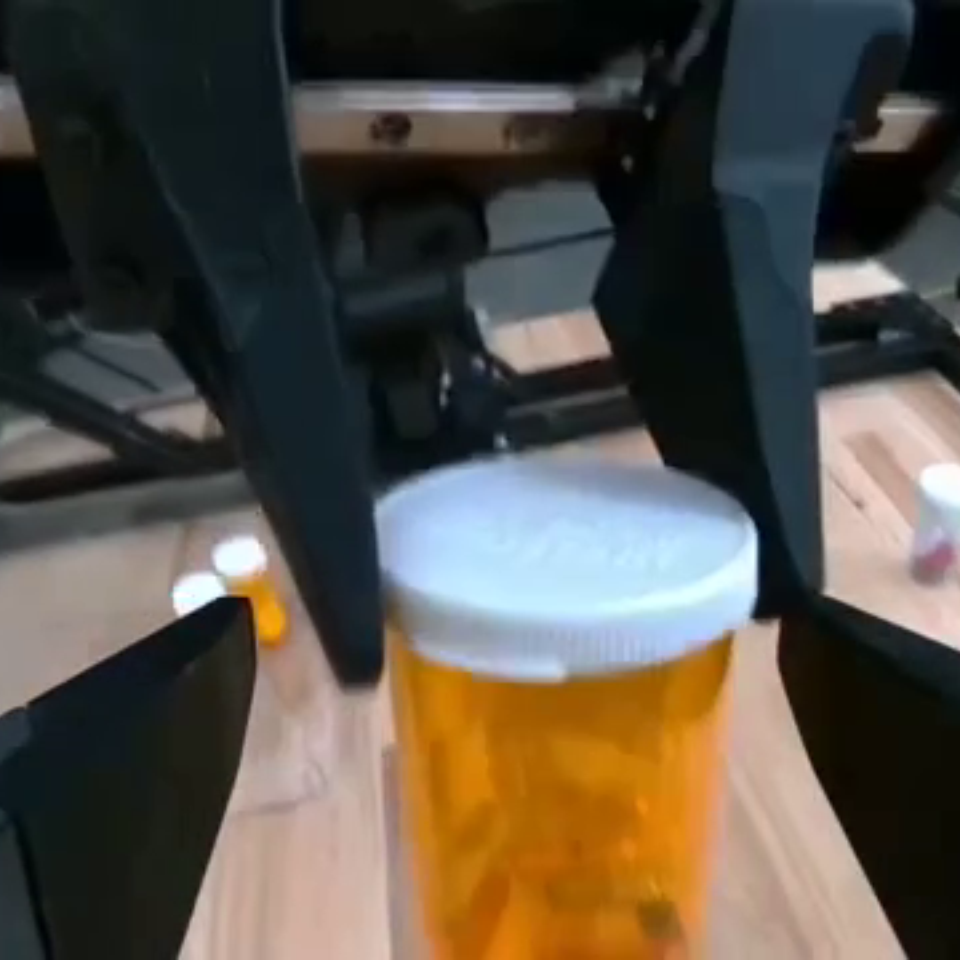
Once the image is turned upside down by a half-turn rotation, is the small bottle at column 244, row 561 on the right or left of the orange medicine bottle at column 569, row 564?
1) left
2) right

2

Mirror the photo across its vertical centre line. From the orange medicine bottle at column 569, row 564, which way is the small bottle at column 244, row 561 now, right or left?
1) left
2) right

2

